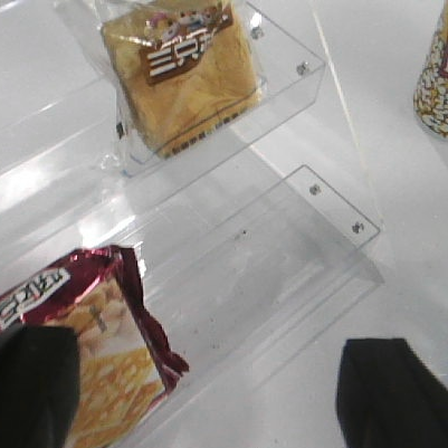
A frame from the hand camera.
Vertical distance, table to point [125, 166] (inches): 4.6
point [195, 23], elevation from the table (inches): 7.2
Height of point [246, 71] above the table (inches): 5.5
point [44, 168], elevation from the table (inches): 0.0
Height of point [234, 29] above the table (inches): 6.6
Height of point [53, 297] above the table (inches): 5.0
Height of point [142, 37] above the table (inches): 7.2
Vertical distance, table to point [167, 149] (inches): 4.8
